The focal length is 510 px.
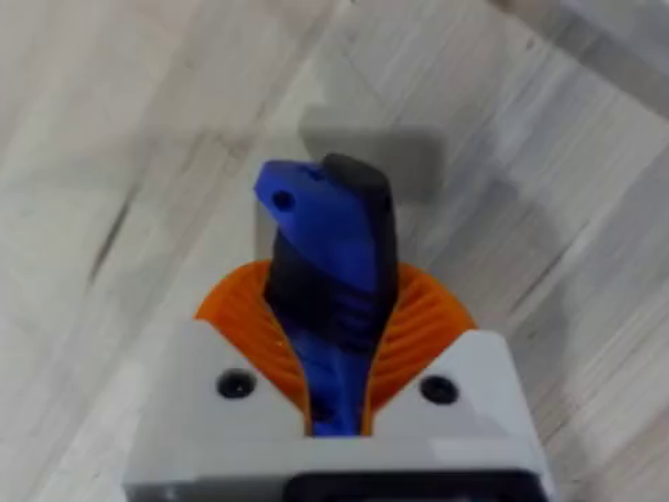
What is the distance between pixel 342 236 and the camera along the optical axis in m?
0.15

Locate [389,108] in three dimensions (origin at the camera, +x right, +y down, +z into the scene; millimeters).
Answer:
(23, -61, 217)

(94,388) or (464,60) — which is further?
(94,388)

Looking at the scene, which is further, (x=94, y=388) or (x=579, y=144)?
(x=94, y=388)

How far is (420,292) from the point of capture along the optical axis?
159 millimetres

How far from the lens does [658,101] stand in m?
0.21

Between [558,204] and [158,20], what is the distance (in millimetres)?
189

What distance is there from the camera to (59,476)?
0.29 metres

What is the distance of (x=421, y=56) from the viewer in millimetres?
209

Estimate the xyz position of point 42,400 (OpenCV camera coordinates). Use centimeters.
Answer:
(-16.0, 8.2, 27.7)

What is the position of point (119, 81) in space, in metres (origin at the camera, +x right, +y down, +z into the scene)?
(-0.093, -0.073, 0.217)

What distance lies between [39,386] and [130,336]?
0.06m

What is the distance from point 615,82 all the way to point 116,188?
0.725 ft

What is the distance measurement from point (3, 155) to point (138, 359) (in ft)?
0.39

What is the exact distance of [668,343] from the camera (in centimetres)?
24.9

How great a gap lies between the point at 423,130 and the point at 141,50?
12.4 cm

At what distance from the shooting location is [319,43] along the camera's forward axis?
0.684 feet

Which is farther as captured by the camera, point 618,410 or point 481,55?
point 618,410

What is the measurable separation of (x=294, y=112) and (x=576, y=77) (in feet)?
0.38

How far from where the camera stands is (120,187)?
0.768ft

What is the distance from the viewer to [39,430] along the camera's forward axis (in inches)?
11.15
